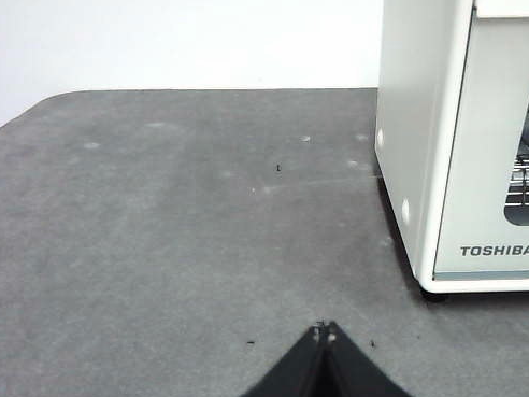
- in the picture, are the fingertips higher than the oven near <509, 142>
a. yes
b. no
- b.
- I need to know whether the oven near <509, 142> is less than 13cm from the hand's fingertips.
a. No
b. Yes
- a.
